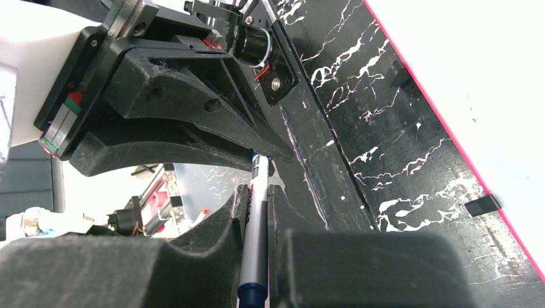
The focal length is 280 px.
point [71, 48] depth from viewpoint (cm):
9
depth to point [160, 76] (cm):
10
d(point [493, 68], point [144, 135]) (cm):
21
